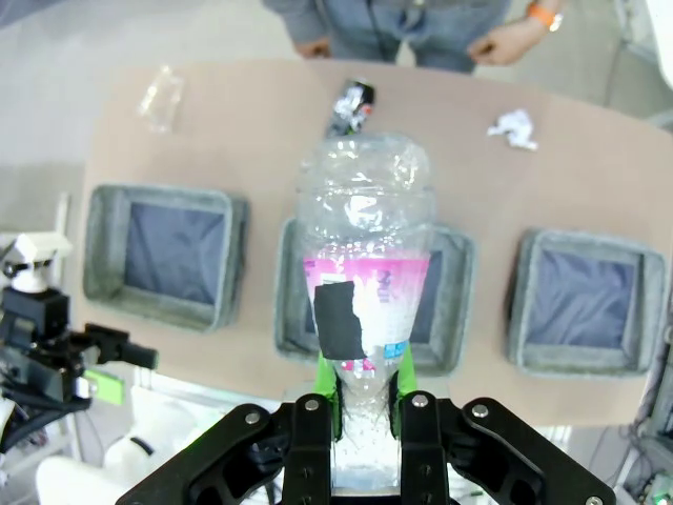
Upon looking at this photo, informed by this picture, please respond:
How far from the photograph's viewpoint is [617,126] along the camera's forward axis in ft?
1.80

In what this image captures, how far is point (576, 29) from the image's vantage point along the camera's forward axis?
137.0 centimetres

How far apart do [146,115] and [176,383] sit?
0.60 metres

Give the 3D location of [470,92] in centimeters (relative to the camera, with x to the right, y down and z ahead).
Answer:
(23.2, -28.6, 58.3)

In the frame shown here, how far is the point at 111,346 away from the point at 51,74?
7.807 feet

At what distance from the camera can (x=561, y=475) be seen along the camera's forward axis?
0.07 m

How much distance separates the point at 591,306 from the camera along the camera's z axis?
1.868 feet

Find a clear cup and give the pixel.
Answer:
(161, 96)

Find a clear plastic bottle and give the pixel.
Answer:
[363, 263]

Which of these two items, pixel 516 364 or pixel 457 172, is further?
pixel 457 172

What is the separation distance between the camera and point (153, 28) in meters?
1.60

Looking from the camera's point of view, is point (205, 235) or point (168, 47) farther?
point (168, 47)

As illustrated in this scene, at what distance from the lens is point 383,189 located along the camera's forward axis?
10.6 cm

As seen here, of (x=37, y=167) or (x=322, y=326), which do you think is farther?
(x=37, y=167)

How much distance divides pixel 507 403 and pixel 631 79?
181.4 cm

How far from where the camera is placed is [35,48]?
1.72 m

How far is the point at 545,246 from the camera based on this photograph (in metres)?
0.57

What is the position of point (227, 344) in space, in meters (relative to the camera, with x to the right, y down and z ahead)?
(-0.188, 0.147, 0.655)

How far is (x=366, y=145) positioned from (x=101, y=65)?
2266 mm
